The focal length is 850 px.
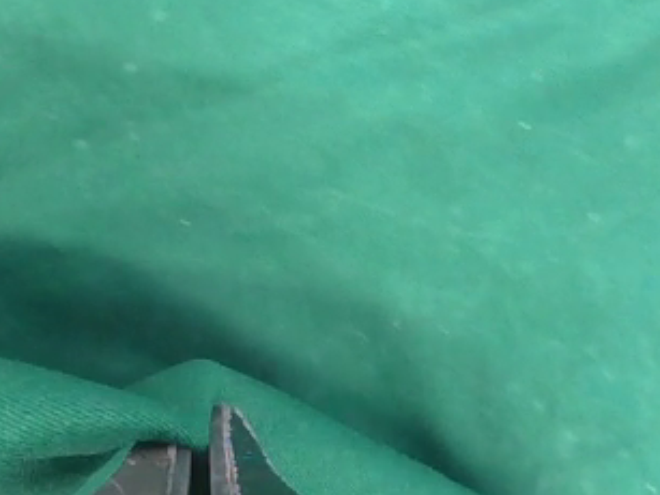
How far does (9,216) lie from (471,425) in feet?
0.45

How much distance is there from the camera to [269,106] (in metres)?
0.21

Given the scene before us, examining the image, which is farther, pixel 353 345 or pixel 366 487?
pixel 353 345

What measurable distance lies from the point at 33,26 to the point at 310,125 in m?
0.07

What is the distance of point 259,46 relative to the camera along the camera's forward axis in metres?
0.21

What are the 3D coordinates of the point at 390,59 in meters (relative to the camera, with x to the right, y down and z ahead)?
(0.014, -0.046, 0.216)

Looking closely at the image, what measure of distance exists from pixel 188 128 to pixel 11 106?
0.141 feet

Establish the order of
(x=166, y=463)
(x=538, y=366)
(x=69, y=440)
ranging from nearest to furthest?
(x=166, y=463), (x=69, y=440), (x=538, y=366)

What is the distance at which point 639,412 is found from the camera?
25.2 centimetres

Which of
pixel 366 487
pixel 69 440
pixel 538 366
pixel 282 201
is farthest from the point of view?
pixel 538 366

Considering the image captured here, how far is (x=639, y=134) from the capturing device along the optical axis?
0.23 m

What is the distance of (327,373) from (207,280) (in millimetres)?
42

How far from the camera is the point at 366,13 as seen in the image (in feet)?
0.70

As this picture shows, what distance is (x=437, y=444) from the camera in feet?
0.79

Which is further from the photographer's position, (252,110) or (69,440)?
(252,110)

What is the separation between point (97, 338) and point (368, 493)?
0.08 meters

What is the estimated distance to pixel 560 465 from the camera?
0.25m

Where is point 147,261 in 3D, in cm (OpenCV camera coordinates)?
(-4.7, 0.4, 21.4)

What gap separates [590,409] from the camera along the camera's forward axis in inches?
9.79

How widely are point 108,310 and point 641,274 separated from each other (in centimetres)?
14.4

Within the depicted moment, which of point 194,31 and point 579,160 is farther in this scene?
point 579,160

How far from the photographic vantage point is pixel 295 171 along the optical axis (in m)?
0.22

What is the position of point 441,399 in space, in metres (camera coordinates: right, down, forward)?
(0.030, 0.042, 0.239)
